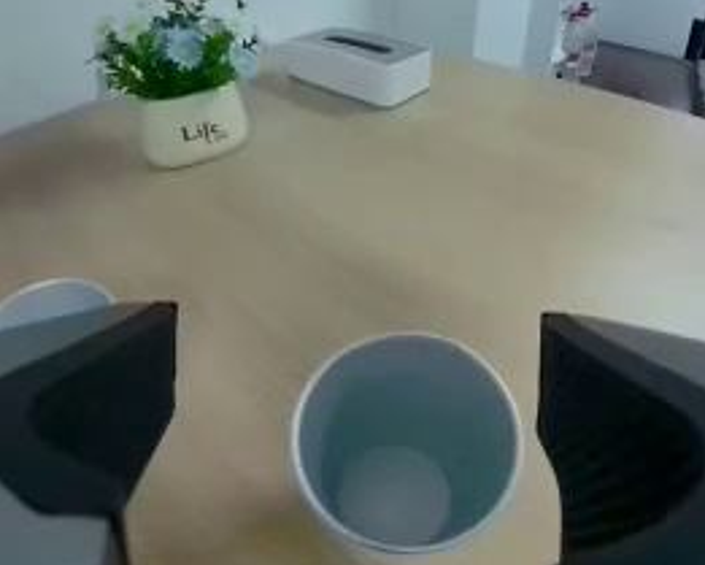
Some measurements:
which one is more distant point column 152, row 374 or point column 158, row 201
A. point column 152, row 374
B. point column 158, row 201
B
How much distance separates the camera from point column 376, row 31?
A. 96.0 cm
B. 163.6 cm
A
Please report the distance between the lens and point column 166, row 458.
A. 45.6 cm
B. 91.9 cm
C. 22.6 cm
C
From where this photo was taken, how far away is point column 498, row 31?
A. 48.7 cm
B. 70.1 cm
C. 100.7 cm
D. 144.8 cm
C
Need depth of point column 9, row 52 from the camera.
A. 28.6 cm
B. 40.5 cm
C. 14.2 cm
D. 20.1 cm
B
